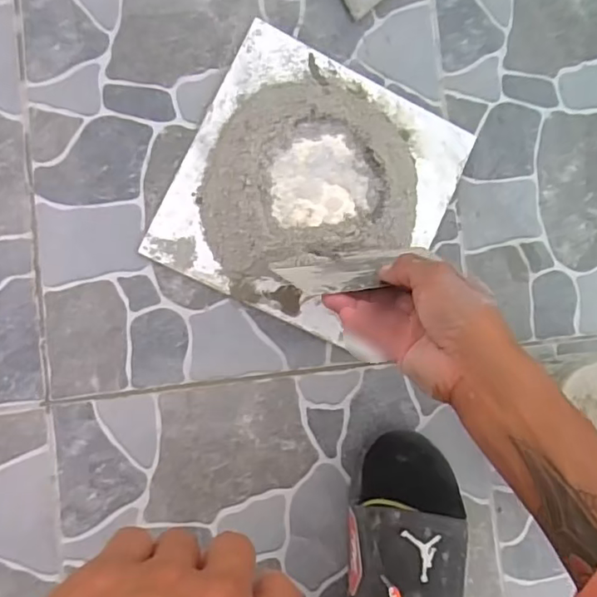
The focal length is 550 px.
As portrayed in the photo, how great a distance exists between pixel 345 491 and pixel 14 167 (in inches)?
16.55

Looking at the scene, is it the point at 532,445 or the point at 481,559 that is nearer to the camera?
the point at 532,445

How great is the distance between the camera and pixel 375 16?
1.804 ft

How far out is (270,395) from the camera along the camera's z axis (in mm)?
512

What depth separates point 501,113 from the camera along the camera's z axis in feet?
1.859

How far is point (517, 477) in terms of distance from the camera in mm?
322

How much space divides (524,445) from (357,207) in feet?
0.882

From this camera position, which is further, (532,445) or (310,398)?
(310,398)

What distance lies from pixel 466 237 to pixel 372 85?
17.7 centimetres

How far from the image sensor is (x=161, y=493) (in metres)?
0.490

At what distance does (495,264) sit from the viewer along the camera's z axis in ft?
1.834

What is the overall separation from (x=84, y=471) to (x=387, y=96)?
0.448m

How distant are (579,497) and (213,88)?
1.456 ft

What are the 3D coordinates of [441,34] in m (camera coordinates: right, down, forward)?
(0.146, -0.269, 0.561)

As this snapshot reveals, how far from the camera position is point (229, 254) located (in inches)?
19.56

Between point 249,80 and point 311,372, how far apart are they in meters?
0.283

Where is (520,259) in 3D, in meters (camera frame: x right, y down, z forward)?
(0.228, -0.040, 0.563)

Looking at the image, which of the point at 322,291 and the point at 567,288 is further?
the point at 567,288

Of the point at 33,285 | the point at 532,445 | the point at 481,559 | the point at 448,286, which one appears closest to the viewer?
the point at 532,445

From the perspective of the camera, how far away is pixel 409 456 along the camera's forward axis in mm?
495

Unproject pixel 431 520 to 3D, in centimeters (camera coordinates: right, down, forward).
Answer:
(11.6, 19.3, 47.8)

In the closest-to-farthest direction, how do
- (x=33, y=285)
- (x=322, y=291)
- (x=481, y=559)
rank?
(x=322, y=291) → (x=33, y=285) → (x=481, y=559)

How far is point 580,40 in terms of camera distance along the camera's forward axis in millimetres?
582
